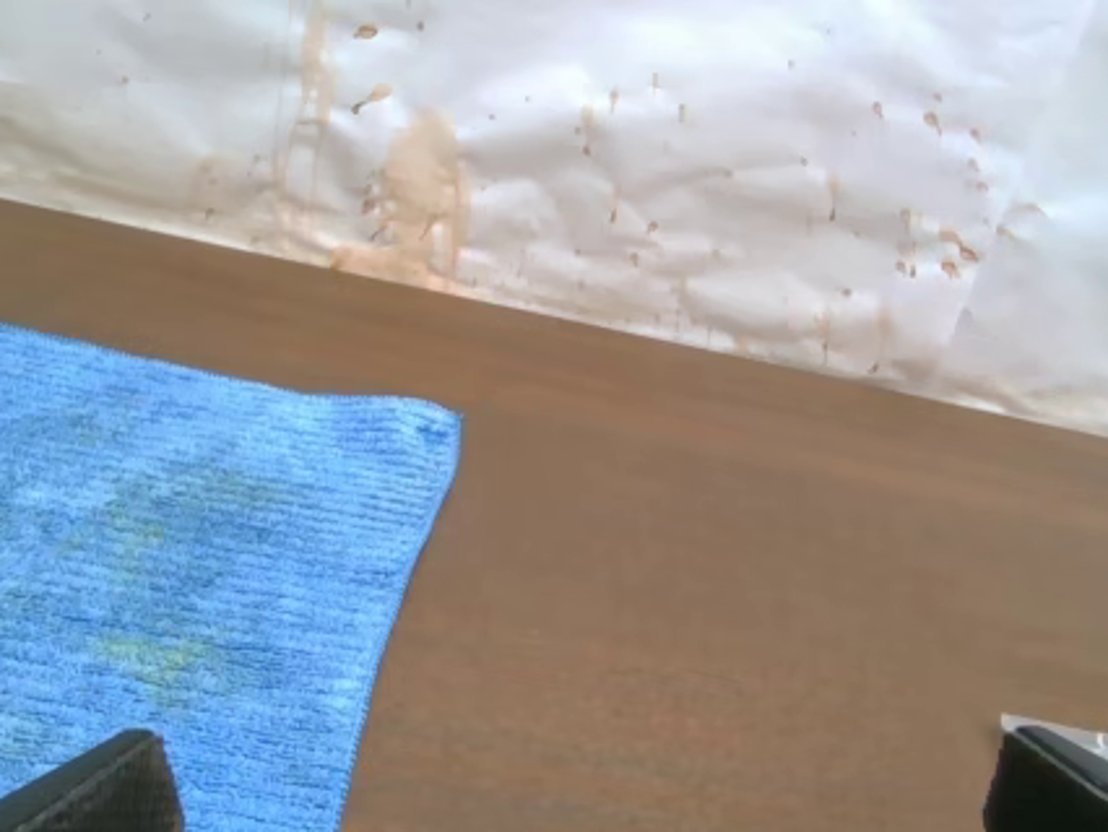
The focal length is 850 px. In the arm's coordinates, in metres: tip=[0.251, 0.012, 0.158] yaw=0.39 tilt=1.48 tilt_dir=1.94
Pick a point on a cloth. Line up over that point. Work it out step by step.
Cloth: pixel (35, 573)
Where the gripper would land: below the picture
Offset right in the picture: about -0.179 m
Offset up in the picture: about 0.170 m
Picture right, in the arm's axes = (cos(yaw), sin(yaw)) = (cos(0.39), sin(0.39)) = (0.925, 0.380)
Picture up, in the arm's axes = (-sin(yaw), cos(yaw)) = (-0.380, 0.925)
Move = offset right * picture right + offset up * picture up = -0.179 * (0.925, 0.380) + 0.170 * (-0.380, 0.925) = (-0.230, 0.089) m
New position = tip + move = (0.251, 0.012) + (-0.230, 0.089) = (0.021, 0.101) m
Length of the move = sqrt((-0.230)^2 + 0.089^2) = 0.247 m
Already lined up (within 0.02 m)? 0.247 >= 0.02, so no
